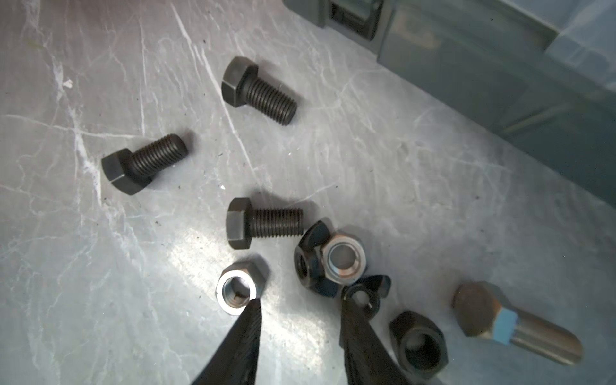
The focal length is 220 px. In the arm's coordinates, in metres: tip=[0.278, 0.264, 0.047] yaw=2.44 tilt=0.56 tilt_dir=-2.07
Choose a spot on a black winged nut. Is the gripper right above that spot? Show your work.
Black winged nut: pixel (308, 263)
Where the gripper would land: (304, 288)
Offset right in the image: about 0.003 m
Offset up in the image: about 0.015 m
Image right, in the arm's axes = (cos(yaw), sin(yaw)) = (cos(2.44), sin(2.44)) = (-0.764, 0.645)
Image up, in the arm's axes = (-sin(yaw), cos(yaw)) = (-0.645, -0.764)
Move = offset right * image right + offset up * image up = 0.003 * (-0.764, 0.645) + 0.015 * (-0.645, -0.764) = (-0.012, -0.010) m
Target = tip + move = (0.278, 0.264) + (-0.012, -0.010) = (0.266, 0.254) m
Distance to move = sqrt((-0.012)^2 + (-0.010)^2) = 0.016 m
Lined up (within 0.02 m)? 0.016 < 0.02, so yes
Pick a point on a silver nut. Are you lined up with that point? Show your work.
Silver nut: pixel (238, 288)
Where the gripper would land: (304, 288)
Offset right in the image: about -0.041 m
Offset up in the image: about -0.003 m
Image right, in the arm's axes = (cos(yaw), sin(yaw)) = (cos(2.44), sin(2.44)) = (-0.764, 0.645)
Image up, in the arm's axes = (-sin(yaw), cos(yaw)) = (-0.645, -0.764)
Move = offset right * image right + offset up * image up = -0.041 * (-0.764, 0.645) + (-0.003) * (-0.645, -0.764) = (0.033, -0.024) m
Target = tip + move = (0.278, 0.264) + (0.033, -0.024) = (0.311, 0.240) m
Distance to move = sqrt(0.033^2 + (-0.024)^2) = 0.041 m
Lined up (within 0.02 m)? 0.041 >= 0.02, so no
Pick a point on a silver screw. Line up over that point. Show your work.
Silver screw: pixel (513, 320)
Where the gripper would land: (304, 288)
Offset right in the image: about 0.093 m
Offset up in the image: about -0.004 m
Image right, in the arm's axes = (cos(yaw), sin(yaw)) = (cos(2.44), sin(2.44)) = (-0.764, 0.645)
Image up, in the arm's axes = (-sin(yaw), cos(yaw)) = (-0.645, -0.764)
Move = offset right * image right + offset up * image up = 0.093 * (-0.764, 0.645) + (-0.004) * (-0.645, -0.764) = (-0.068, 0.063) m
Target = tip + move = (0.278, 0.264) + (-0.068, 0.063) = (0.210, 0.327) m
Distance to move = sqrt((-0.068)^2 + 0.063^2) = 0.093 m
Lined up already (within 0.02 m)? 0.093 >= 0.02, so no
